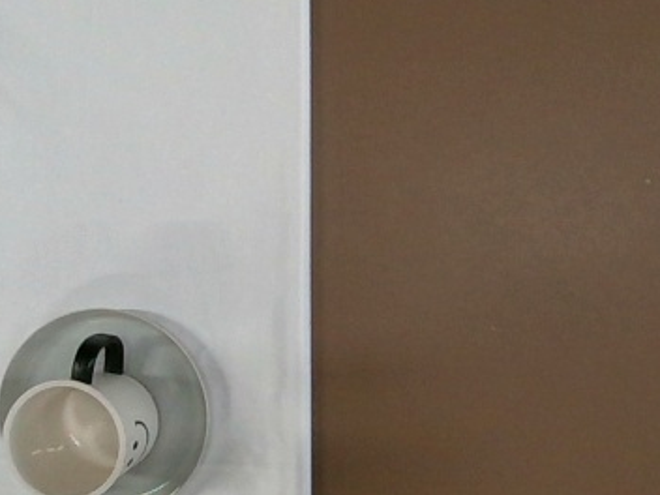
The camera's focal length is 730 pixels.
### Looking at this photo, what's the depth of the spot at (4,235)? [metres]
0.669 metres

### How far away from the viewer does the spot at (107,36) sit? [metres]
0.659 metres

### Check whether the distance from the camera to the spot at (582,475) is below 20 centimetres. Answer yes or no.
no

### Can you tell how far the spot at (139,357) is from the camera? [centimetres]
63.9 centimetres

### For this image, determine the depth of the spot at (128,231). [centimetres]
65.2 centimetres

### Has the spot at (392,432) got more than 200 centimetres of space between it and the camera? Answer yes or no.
no

